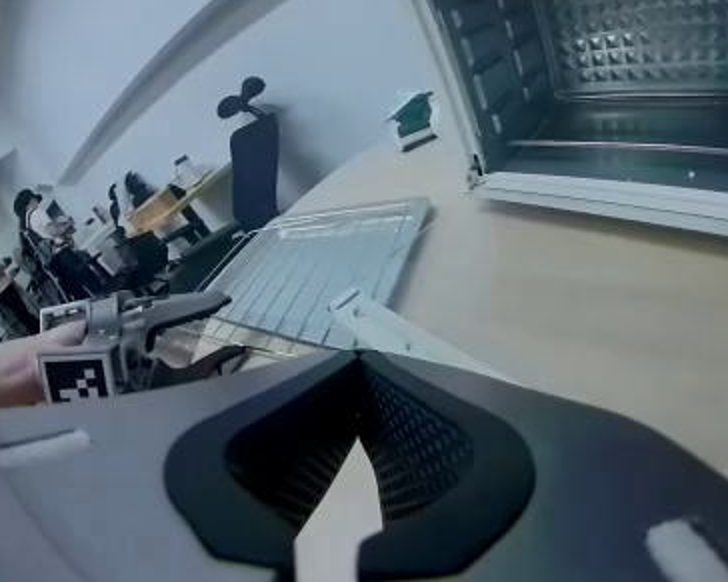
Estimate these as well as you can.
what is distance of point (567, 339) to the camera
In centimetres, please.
18.9

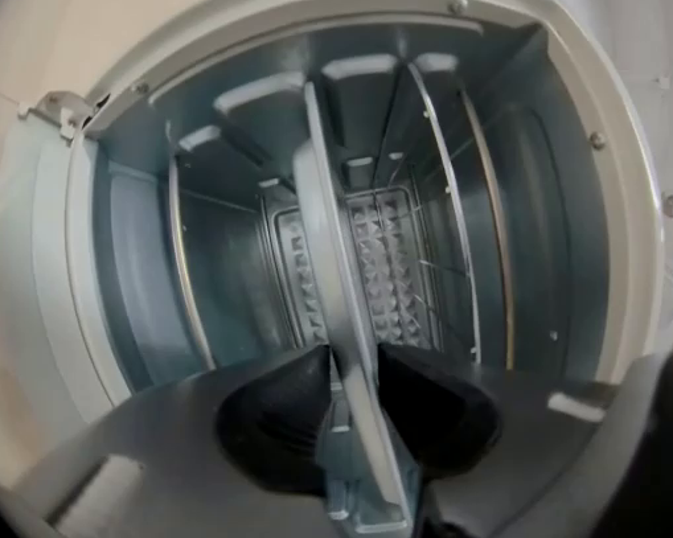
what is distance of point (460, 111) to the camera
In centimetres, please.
8.7

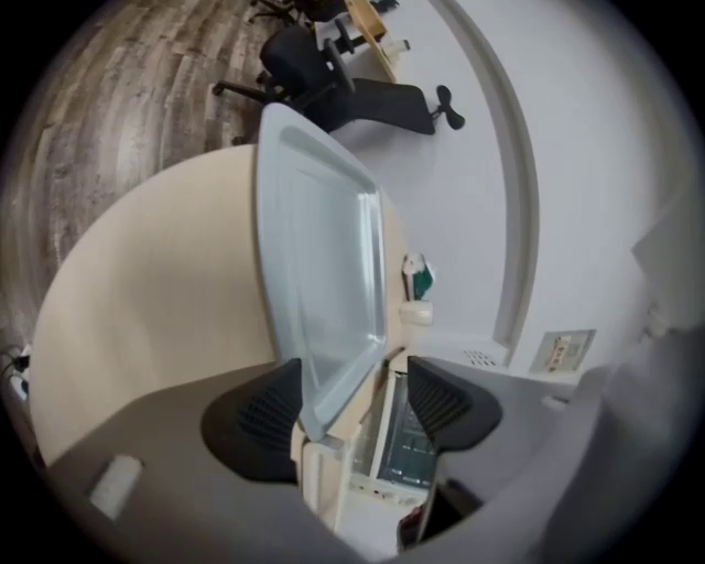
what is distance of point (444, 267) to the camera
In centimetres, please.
107.5

